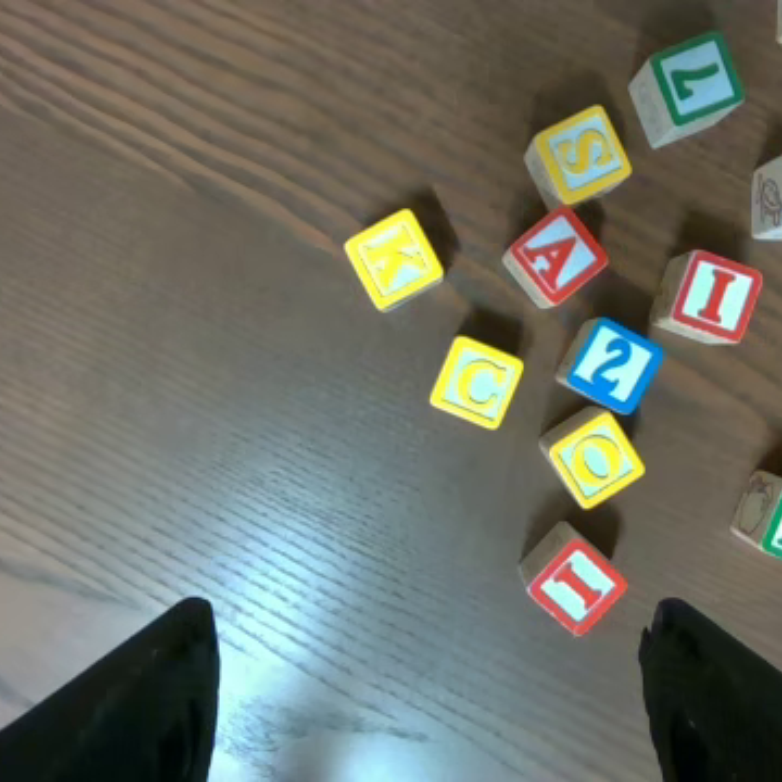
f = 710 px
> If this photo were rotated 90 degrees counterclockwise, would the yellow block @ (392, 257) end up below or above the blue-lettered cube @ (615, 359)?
below
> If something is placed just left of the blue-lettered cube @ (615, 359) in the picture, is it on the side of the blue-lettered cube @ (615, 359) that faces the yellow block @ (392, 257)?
yes
